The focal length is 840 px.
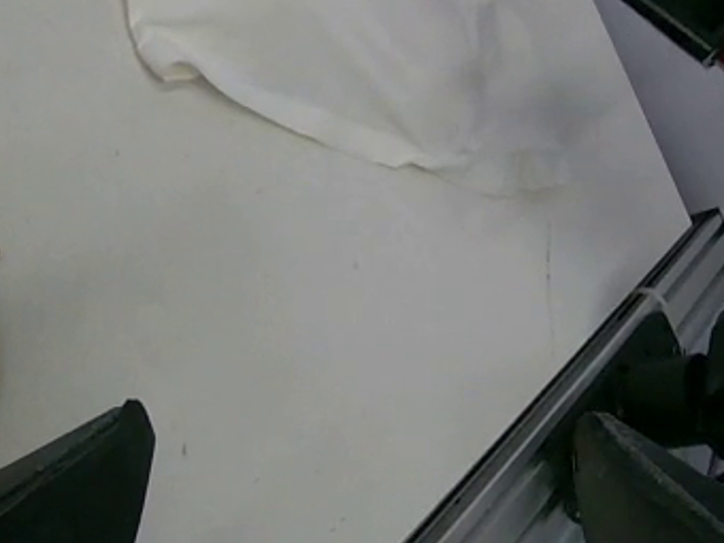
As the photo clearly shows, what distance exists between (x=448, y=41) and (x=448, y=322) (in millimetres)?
197

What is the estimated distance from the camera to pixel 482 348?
1.688 feet

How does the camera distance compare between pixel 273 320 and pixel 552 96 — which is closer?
pixel 273 320

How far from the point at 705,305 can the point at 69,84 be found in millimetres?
564

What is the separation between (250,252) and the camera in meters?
0.42

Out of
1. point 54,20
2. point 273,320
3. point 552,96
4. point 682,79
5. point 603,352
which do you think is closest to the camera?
point 54,20

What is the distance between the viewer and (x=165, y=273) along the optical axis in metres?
0.38

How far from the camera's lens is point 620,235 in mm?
662

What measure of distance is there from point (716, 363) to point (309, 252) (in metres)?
0.26

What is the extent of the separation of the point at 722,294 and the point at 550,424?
0.31 meters

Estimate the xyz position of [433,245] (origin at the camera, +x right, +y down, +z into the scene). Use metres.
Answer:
(0.044, -0.015, 0.508)

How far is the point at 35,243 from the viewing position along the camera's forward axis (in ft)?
1.13

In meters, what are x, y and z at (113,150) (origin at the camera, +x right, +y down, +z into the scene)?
(-0.110, -0.054, 0.380)

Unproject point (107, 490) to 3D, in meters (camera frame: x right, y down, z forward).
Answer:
(-0.039, 0.034, 0.127)

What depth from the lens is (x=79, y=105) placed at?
14.76 inches

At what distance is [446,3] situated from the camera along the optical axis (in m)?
0.58

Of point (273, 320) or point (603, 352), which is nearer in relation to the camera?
point (273, 320)

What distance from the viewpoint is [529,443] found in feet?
1.68

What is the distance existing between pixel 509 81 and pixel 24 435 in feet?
1.39

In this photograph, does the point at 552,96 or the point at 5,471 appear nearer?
the point at 5,471

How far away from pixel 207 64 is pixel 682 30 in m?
0.23

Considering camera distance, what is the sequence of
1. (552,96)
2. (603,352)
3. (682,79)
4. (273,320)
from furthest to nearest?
(682,79), (552,96), (603,352), (273,320)

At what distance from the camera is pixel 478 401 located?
49.9 centimetres
